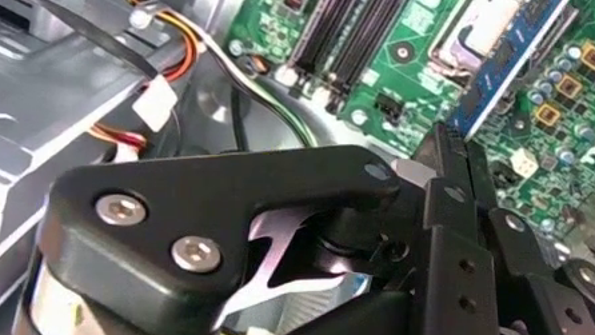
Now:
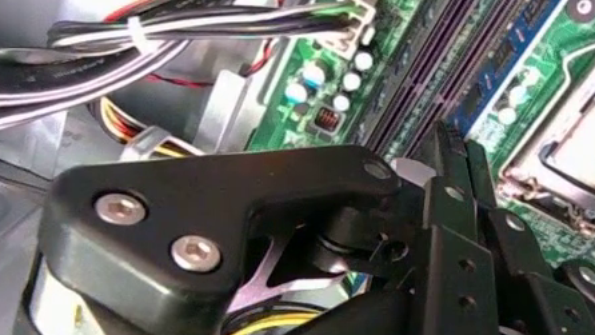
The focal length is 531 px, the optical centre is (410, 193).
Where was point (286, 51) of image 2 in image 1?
out of view
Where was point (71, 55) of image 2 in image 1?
out of view
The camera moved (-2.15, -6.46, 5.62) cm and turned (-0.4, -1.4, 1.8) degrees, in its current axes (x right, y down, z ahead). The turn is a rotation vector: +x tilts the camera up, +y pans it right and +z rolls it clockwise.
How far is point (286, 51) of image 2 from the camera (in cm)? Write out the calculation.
In image 1: out of view, so can't triangulate
Depth by eye: about 20.0 cm
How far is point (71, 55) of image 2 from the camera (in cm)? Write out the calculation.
In image 1: out of view, so can't triangulate
Depth by eye: about 13.6 cm
